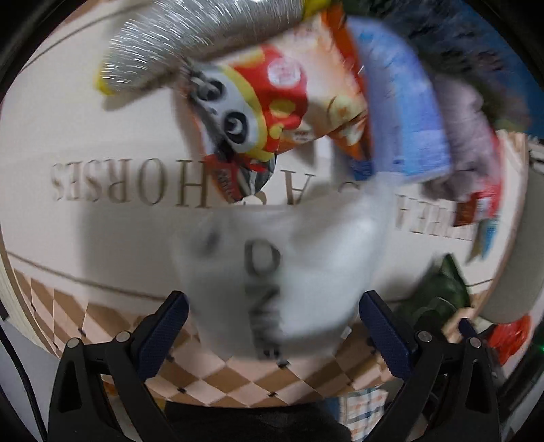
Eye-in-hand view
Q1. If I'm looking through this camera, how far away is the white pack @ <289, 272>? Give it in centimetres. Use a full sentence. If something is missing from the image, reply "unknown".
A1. The white pack @ <289, 272> lies at roughly 8.9 cm from the camera.

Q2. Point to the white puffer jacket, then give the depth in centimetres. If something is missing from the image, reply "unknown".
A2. unknown

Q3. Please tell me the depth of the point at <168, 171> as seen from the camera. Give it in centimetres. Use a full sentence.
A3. The camera is separated from the point at <168, 171> by 10.1 cm.

